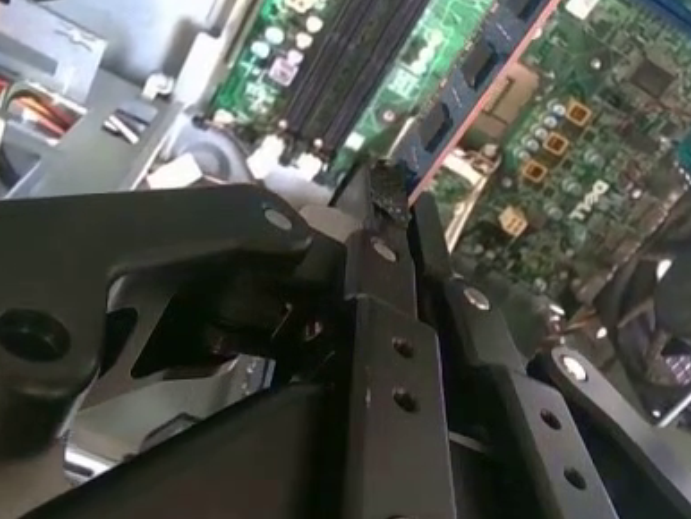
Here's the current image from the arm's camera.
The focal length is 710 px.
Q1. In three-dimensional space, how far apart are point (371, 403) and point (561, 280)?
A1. 0.355 meters

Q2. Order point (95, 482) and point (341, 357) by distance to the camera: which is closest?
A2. Point (95, 482)

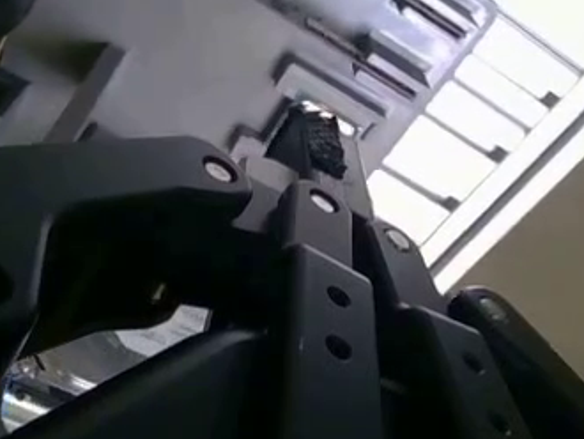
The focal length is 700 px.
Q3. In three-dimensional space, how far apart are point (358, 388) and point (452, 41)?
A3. 0.286 meters

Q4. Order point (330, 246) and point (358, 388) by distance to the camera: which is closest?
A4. Point (358, 388)

